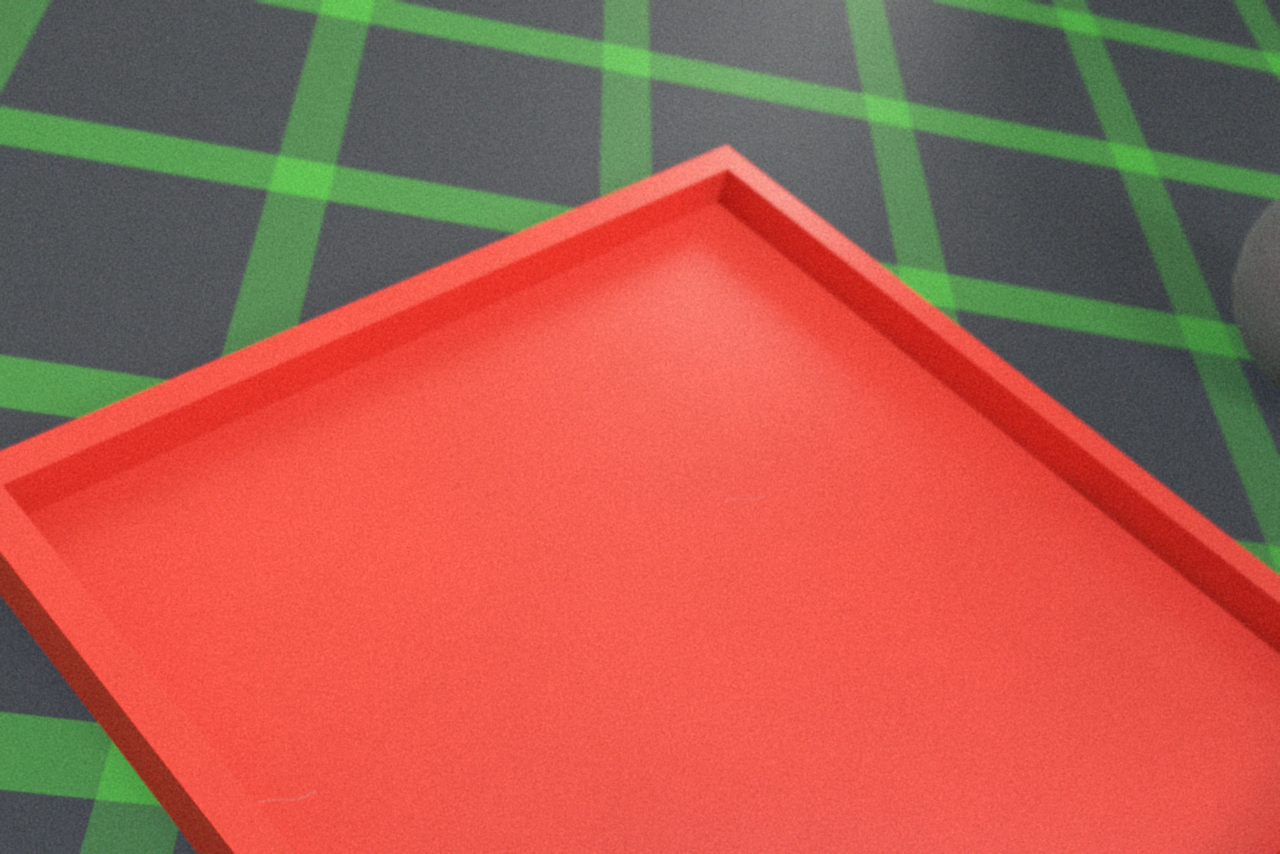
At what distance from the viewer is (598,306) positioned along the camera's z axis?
21.9 centimetres

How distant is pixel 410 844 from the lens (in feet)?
0.502

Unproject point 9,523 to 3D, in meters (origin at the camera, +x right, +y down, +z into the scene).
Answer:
(-0.071, 0.011, 0.160)

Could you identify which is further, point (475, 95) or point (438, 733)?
point (475, 95)

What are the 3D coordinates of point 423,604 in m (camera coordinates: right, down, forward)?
(-0.026, 0.022, 0.174)

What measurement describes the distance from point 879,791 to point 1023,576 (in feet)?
0.147

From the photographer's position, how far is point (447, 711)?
0.541 ft

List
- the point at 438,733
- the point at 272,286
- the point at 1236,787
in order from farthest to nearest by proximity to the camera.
the point at 272,286
the point at 1236,787
the point at 438,733

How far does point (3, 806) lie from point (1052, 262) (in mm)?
193

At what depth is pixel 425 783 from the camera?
158mm

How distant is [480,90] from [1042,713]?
145mm

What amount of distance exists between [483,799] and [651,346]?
80 mm

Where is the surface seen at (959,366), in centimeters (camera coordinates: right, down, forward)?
(4.9, -0.9, 22.1)

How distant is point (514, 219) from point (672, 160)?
0.036m

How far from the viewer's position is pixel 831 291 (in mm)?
233

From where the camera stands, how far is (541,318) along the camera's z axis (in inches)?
8.43

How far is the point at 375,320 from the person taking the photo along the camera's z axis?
0.642 feet

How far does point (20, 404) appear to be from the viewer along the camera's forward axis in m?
0.185

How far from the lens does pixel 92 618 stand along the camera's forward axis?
0.155 metres

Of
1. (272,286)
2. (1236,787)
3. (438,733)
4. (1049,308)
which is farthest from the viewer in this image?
(1049,308)

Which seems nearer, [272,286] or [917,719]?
[917,719]

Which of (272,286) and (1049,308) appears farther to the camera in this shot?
(1049,308)

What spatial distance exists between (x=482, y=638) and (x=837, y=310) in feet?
0.294
